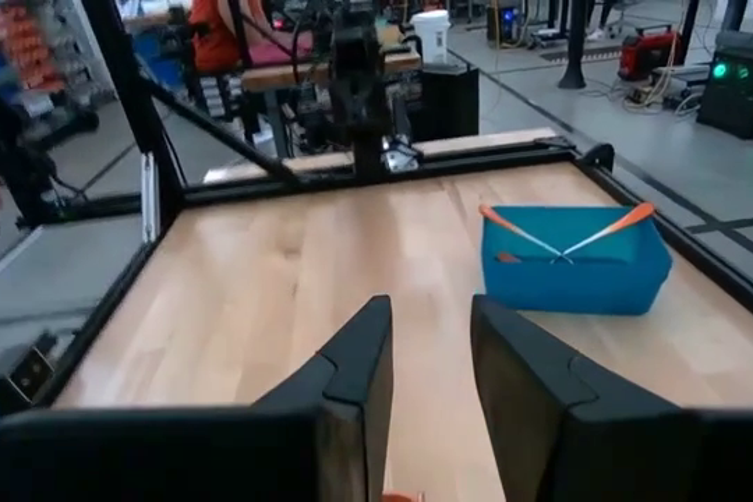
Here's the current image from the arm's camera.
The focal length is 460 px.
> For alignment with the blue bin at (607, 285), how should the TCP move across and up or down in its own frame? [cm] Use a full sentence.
The gripper should go 21.1 centimetres to the right and 13.8 centimetres down.
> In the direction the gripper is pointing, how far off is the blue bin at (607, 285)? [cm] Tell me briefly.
The blue bin at (607, 285) is 32.3 centimetres ahead.
